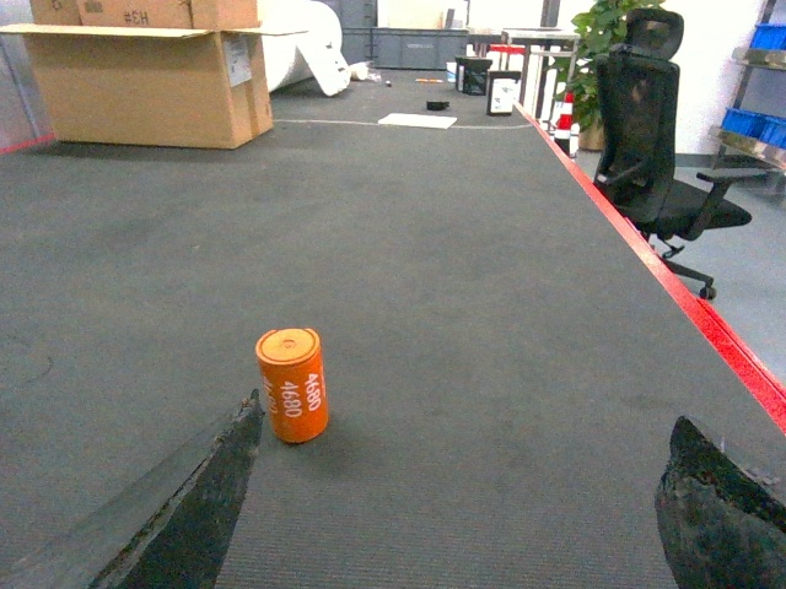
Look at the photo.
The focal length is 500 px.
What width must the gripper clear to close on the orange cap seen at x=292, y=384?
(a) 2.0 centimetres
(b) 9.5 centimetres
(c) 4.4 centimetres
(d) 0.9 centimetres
(c) 4.4 centimetres

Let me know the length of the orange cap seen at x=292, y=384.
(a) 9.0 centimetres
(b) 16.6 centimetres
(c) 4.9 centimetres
(a) 9.0 centimetres

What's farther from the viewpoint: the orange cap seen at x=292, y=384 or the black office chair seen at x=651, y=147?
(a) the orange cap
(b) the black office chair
(b) the black office chair

